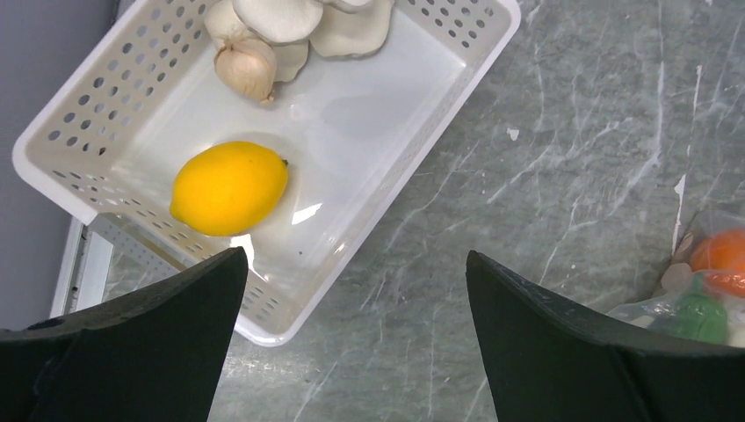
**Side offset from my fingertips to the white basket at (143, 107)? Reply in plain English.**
7 in to the left, more or less.

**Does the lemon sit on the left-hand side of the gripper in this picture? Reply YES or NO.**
YES.

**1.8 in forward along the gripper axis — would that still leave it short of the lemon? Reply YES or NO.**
YES.

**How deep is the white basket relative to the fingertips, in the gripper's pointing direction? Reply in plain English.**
7 in along the approach axis.

